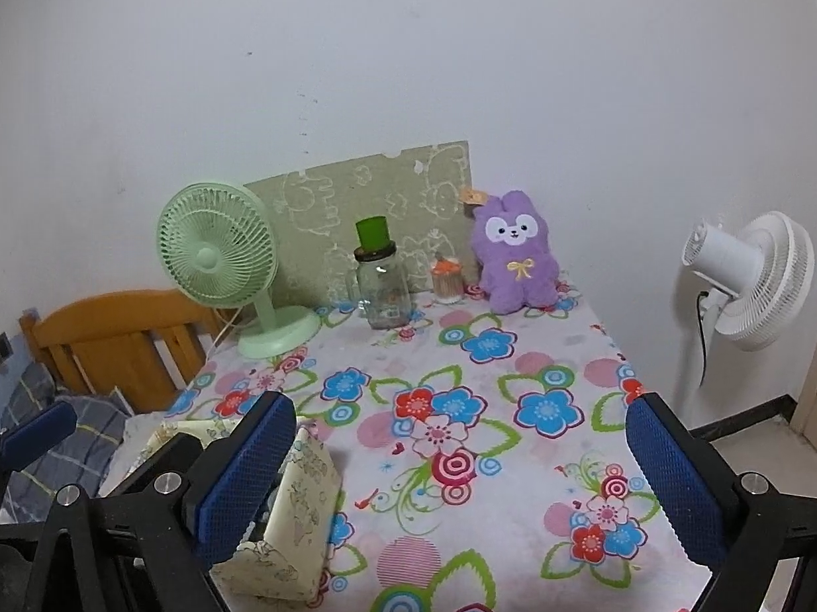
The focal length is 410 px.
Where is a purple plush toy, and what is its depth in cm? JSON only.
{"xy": [520, 270], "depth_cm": 67.8}
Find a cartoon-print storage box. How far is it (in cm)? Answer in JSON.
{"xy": [281, 554], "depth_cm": 22.9}
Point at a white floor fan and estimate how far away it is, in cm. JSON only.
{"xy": [759, 273], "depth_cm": 63.4}
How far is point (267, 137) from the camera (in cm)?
70.0
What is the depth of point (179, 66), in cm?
61.3
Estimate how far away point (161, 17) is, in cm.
55.8
